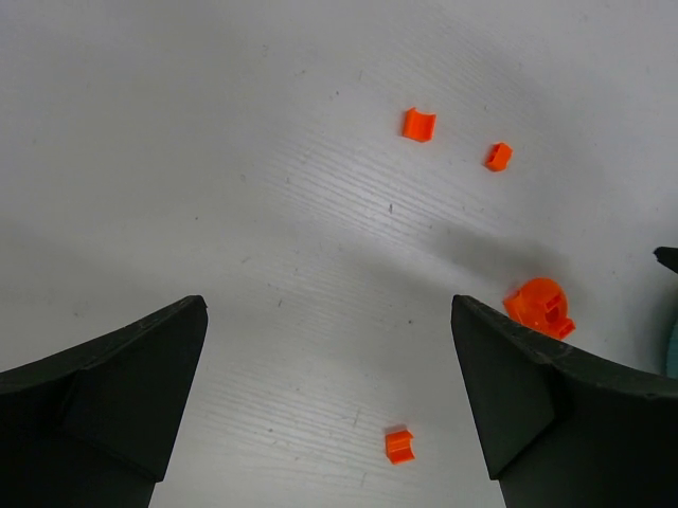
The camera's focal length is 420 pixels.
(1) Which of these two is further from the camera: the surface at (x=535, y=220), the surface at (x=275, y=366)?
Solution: surface at (x=535, y=220)
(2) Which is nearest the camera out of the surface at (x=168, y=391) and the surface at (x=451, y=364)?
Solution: surface at (x=168, y=391)
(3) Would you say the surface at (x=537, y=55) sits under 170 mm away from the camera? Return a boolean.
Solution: false
